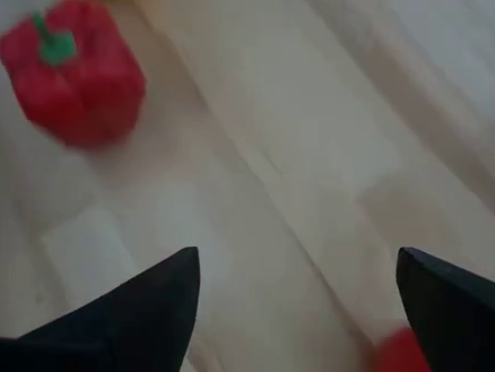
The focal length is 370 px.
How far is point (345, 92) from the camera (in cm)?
26.3
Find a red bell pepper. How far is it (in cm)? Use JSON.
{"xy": [67, 59], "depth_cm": 18.2}
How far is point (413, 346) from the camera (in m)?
0.204
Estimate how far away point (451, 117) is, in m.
0.263
